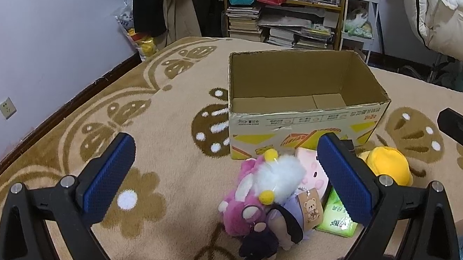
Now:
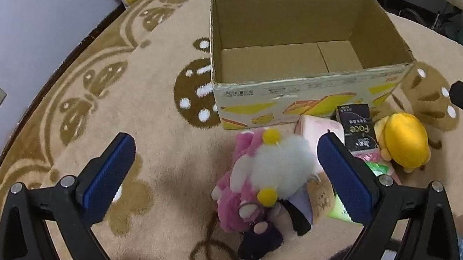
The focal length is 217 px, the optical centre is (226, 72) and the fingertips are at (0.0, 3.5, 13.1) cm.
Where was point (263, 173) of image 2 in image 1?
[264, 179]
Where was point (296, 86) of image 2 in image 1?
[290, 119]
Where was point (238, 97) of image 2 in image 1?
[247, 126]
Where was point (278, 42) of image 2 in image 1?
[279, 94]
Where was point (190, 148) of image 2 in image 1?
[202, 172]
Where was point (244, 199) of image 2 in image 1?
[247, 203]
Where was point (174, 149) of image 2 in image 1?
[188, 172]
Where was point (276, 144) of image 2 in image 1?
[274, 160]
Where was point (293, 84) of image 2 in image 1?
[288, 117]
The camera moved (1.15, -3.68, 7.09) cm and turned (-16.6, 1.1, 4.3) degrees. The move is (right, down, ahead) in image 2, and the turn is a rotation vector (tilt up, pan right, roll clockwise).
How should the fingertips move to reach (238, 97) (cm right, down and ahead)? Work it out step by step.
Match in image 1: (247, 126)
Lens distortion: small
With the camera's turn undone = (247, 126) rotated by (16.6, -1.1, -4.3) degrees = (244, 61)
Shift in y = 61 - 97 = -36 px
Pixels from centre = 61 - 72 = -11 px
Depth = (focal length * move down - pixels from centre * move ahead) / shift = (217 * (-3.68) - (-11) * 7.09) / (-36) = (-798.56 - (-77.99)) / (-36) = -720.57 / (-36) = 20.0 cm
Right of the camera = (x - centre x) * depth / focal length = (238 - 226) * 20.0 / 217 = 1.1 cm
Down from the camera = (y - centre y) * depth / focal length = (97 - 72) * 20.0 / 217 = 2.3 cm
From the fingertips = (right, down, depth) - fingertips = (1.1, 2.3, 20.0) - (0.0, 3.5, 13.1) = (1.1, -1.2, 6.9) cm
Between the fingers? no
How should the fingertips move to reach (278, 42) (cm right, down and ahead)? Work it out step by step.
Match in image 1: (279, 94)
Lens distortion: too large to triangulate
Depth: about 34.9 cm
Right of the camera: about 8.6 cm
Down from the camera: about -5.0 cm
From the fingertips = (right, down, depth) - fingertips = (8.6, -5.0, 34.9) - (0.0, 3.5, 13.1) = (8.6, -8.5, 21.8) cm
Between the fingers? no
